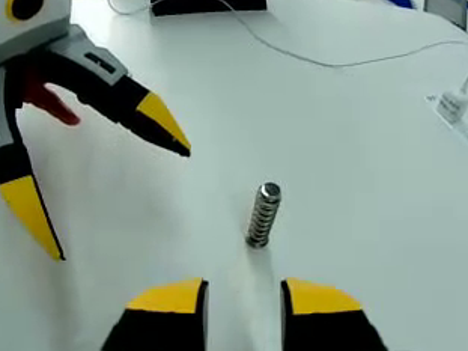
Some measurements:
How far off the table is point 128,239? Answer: 0.0 cm
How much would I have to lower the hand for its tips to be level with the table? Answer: 7.0 cm
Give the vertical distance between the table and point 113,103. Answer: 7.5 cm
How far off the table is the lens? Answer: 19.7 cm
